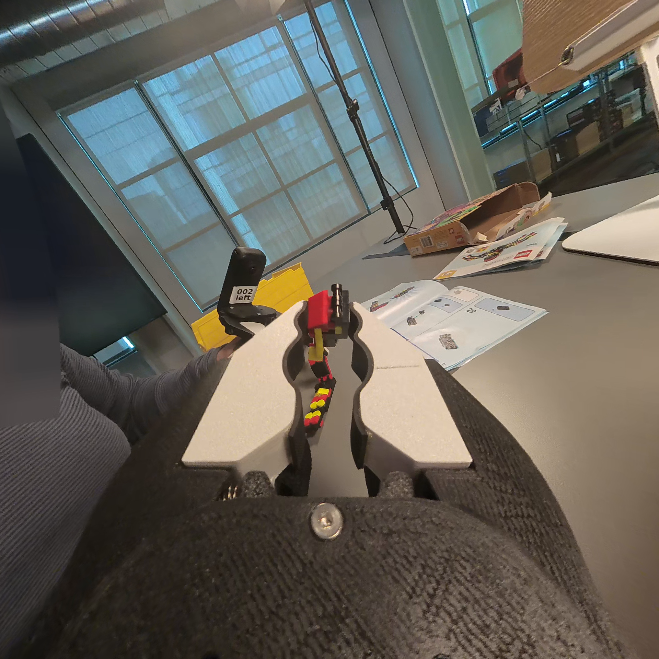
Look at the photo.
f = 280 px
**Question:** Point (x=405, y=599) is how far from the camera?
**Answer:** 4 centimetres.

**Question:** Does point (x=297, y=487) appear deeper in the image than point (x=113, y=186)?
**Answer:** Nope.

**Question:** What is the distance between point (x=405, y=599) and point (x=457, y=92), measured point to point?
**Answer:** 403 centimetres.

